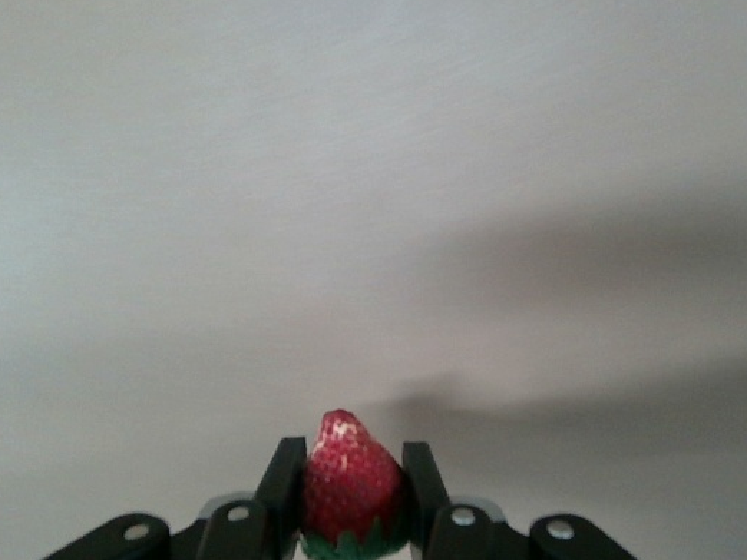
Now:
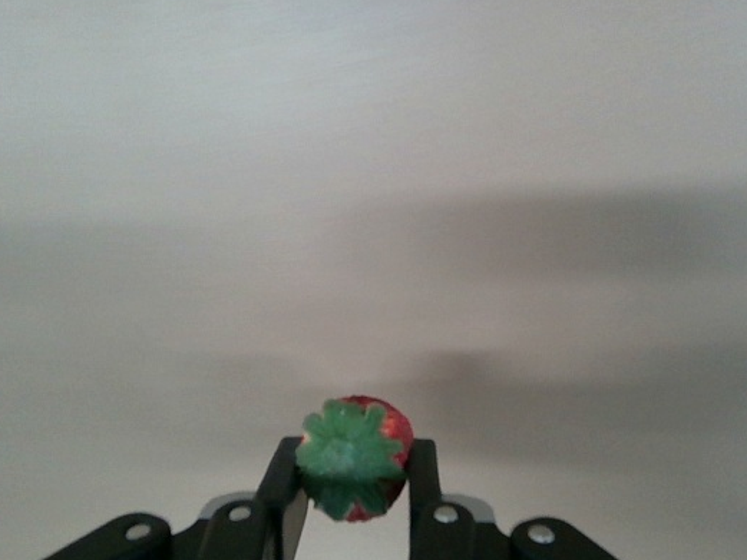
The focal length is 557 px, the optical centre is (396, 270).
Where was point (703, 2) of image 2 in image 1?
out of view
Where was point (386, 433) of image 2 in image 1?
moved
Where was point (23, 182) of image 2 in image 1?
out of view
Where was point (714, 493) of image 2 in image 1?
out of view
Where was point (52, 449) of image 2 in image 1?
[599, 356]
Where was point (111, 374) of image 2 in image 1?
[696, 222]
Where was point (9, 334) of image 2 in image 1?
[534, 198]
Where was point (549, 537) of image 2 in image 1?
on the gripper
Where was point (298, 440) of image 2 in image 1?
on the gripper
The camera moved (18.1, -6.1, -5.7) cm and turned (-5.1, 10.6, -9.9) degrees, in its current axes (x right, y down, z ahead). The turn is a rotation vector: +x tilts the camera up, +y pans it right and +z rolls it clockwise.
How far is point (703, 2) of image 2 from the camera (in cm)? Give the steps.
In image 1: out of view, so can't triangulate
Depth by eye ≈ 17.7 cm
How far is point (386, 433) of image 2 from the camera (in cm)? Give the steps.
In image 1: it moved, so can't triangulate
Depth by eye ≈ 14.1 cm
